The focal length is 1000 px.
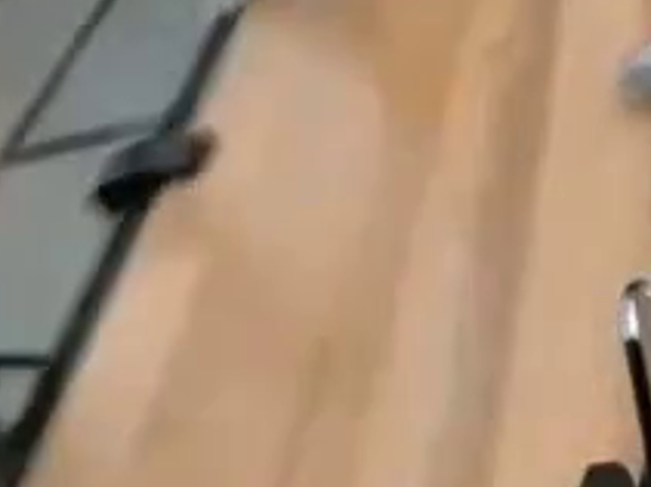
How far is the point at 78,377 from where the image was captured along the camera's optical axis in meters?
0.397

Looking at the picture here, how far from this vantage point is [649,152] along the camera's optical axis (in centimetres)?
32.7

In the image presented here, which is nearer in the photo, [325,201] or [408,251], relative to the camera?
[408,251]

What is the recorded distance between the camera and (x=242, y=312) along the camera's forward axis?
376mm

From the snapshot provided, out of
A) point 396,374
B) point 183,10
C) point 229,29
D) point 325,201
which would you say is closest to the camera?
point 396,374

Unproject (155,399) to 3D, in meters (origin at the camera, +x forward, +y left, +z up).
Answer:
(0.367, 0.057, -0.055)

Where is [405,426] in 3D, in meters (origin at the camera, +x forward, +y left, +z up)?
(0.299, -0.025, -0.055)

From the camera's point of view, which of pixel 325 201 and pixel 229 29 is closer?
pixel 325 201

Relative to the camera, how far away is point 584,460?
0.259 metres

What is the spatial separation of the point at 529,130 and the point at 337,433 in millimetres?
134

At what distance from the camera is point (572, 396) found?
276mm

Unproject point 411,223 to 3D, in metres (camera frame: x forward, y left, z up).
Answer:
(0.363, -0.032, 0.007)

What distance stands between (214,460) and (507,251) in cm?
11.7

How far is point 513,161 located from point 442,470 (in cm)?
12.7

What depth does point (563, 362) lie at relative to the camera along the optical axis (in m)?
0.286

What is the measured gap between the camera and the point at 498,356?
0.984 feet

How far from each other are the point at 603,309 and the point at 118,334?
0.640ft

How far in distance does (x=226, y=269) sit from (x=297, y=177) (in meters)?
0.049

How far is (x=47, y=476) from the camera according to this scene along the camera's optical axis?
14.45 inches

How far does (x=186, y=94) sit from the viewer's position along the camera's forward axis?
509mm

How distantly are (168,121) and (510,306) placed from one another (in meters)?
0.234

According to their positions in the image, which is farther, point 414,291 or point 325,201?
point 325,201

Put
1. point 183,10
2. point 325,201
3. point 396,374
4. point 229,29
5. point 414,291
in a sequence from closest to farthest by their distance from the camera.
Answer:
1. point 396,374
2. point 414,291
3. point 325,201
4. point 229,29
5. point 183,10
